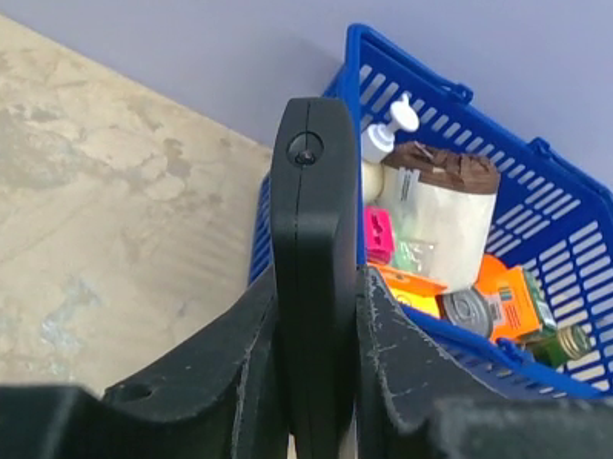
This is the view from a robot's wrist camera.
Input: Is pixel (288, 89) less than 150 centimeters out from the lens?
Output: yep
Input: In terms of distance to the camera, which is greater: pixel (33, 166) or the remote at pixel (315, 255)?
Output: pixel (33, 166)
Input: Identify whichever of pixel (563, 329) and pixel (324, 80) lies farther from the camera.
Output: pixel (324, 80)
Input: What depth would a depth sensor at the camera report for pixel (463, 31)? (Unit: cm) Round it. Digits only.
Output: 56
